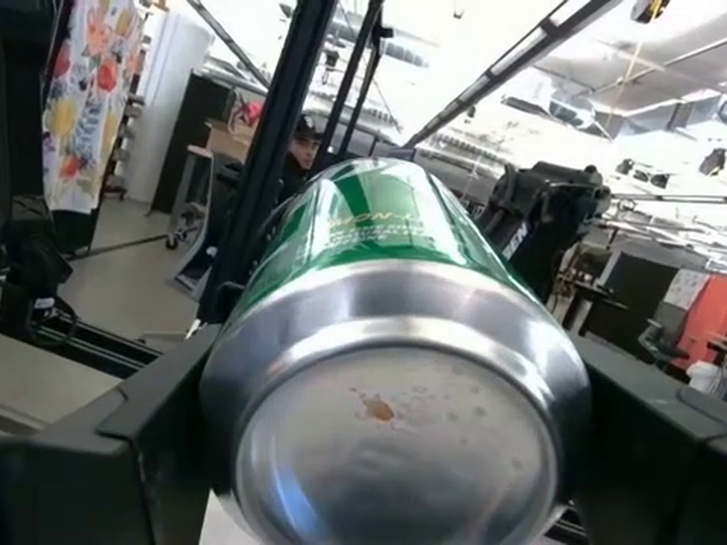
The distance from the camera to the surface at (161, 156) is 14.4 feet.
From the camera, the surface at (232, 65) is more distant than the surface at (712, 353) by 2.2 feet.
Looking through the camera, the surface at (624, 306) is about 15.2 feet away.
